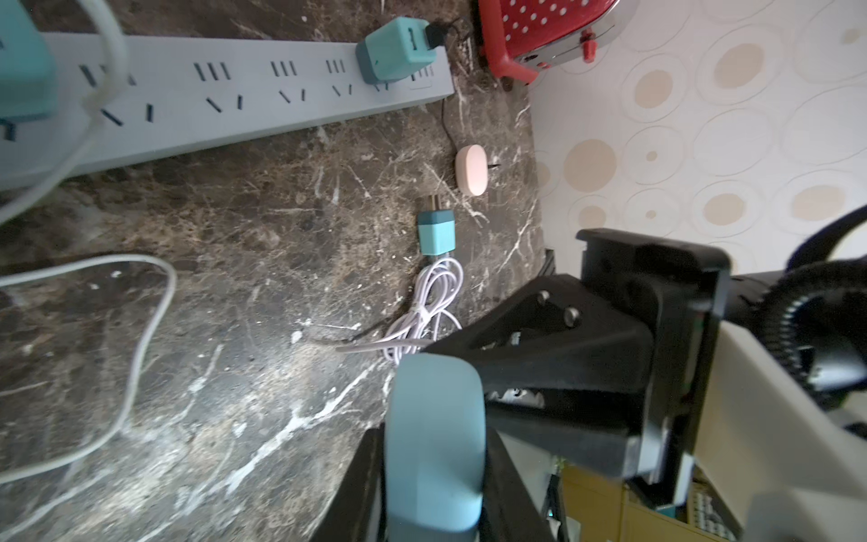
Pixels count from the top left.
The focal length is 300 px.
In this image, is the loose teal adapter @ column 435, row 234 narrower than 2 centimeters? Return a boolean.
False

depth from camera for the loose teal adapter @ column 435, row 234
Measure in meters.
0.324 meters.

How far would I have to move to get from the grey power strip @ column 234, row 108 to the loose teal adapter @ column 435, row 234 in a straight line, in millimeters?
201 millimeters.

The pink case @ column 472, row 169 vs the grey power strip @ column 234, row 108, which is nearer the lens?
The grey power strip.

